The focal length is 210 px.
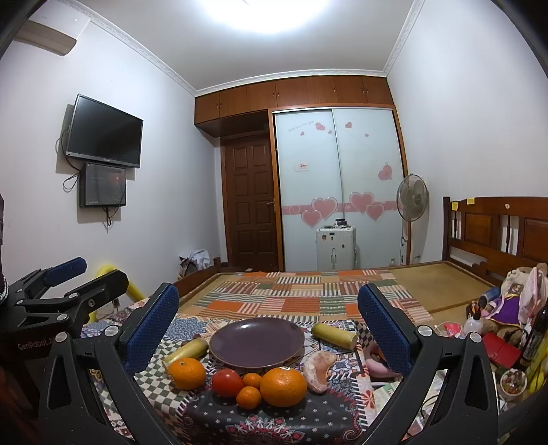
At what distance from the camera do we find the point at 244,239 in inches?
123.34

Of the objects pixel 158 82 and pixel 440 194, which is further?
pixel 158 82

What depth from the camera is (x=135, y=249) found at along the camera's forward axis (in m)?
1.493

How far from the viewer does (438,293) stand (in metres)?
0.813

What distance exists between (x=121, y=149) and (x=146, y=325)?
1.686m

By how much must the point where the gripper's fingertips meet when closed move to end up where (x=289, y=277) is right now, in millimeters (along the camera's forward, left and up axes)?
(1314, -152, -308)

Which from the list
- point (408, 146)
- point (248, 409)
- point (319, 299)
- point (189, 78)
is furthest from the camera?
point (189, 78)

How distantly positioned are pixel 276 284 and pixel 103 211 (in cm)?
132.5

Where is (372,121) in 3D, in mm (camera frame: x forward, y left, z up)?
(2030, -1218, 1233)

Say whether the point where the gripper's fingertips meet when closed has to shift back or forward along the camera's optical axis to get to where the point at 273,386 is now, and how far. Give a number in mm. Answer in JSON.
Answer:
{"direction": "forward", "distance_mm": 97}

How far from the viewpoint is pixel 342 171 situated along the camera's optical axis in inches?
85.82

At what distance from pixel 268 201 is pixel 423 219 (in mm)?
2039

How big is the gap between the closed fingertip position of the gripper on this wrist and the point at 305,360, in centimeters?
27.2

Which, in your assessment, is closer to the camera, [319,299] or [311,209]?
[319,299]

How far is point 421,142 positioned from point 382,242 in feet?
3.861

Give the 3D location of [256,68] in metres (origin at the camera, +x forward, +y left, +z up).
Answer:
(2.011, 0.142, 1.905)

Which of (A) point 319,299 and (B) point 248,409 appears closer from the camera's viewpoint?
(B) point 248,409

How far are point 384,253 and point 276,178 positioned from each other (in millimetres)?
1489

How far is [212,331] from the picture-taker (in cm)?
47.2

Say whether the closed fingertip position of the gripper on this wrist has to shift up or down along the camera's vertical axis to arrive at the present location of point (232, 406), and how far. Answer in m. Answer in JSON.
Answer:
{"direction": "down", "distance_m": 0.227}

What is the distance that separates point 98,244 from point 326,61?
2.859 meters

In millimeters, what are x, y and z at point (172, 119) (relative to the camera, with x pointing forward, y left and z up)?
(1980, 1073, 1214)

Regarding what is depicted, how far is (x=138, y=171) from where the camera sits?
1.544 meters

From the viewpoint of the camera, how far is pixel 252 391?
0.230 meters

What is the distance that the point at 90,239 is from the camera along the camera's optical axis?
1051 millimetres

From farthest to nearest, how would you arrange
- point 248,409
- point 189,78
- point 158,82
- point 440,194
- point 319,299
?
point 189,78
point 158,82
point 440,194
point 319,299
point 248,409

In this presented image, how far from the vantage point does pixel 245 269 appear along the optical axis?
317.0cm
